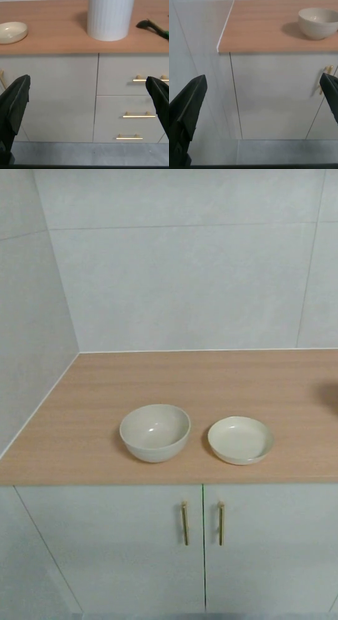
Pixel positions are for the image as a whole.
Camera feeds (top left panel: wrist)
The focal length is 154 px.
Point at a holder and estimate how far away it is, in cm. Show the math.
Position in the image: (110, 21)
Edge pixels: (87, 20), (130, 20)
Size in pixels = 130 - 87 = 43 px
Physical size ≈ 13.1 cm
Depth = focal length × physical size / size in pixels = 154 × 13.1 / 43 = 46.9 cm
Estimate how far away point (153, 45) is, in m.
0.470
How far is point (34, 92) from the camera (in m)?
0.630
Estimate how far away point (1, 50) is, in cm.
47.1
